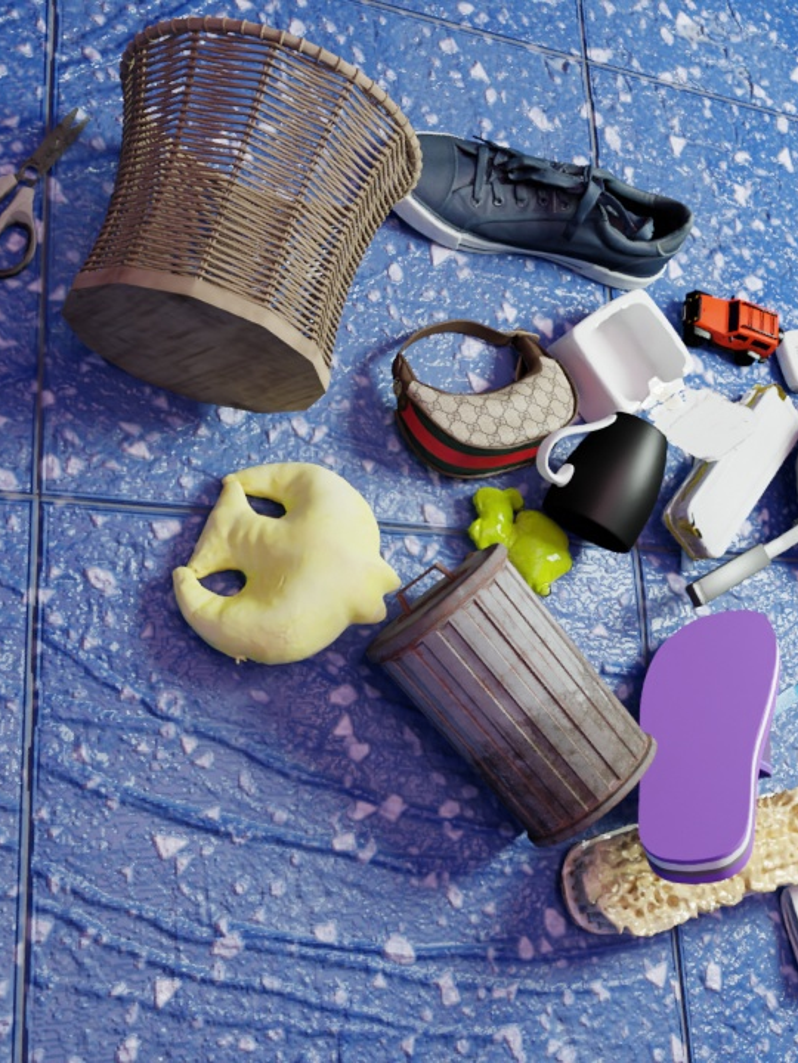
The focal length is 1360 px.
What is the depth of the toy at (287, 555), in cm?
99.7
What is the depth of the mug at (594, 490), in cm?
111.9
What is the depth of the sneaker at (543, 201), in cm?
118.0
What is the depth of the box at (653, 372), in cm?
119.9
